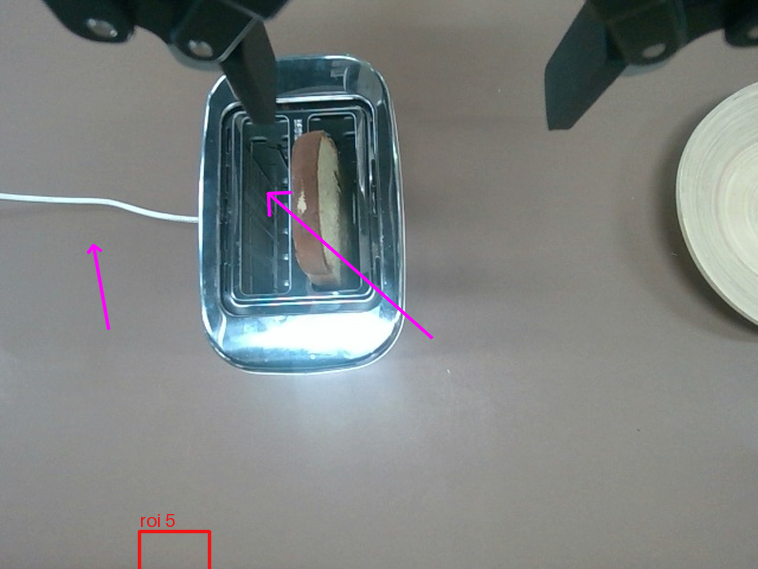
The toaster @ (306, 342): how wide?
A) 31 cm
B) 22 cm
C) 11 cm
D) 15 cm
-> D) 15 cm
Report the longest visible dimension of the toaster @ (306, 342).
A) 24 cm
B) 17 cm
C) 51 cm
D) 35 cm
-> A) 24 cm
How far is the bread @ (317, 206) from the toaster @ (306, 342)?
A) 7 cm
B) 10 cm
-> B) 10 cm
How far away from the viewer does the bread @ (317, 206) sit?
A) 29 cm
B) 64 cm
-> A) 29 cm
